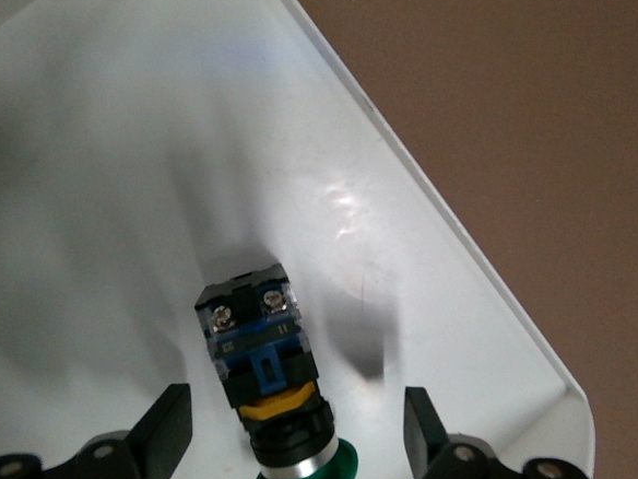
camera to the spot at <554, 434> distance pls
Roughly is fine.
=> Roughly 176 mm.
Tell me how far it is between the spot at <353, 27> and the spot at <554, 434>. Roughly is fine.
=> Somewhere around 220 mm.
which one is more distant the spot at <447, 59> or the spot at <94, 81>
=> The spot at <447, 59>, I'd say.
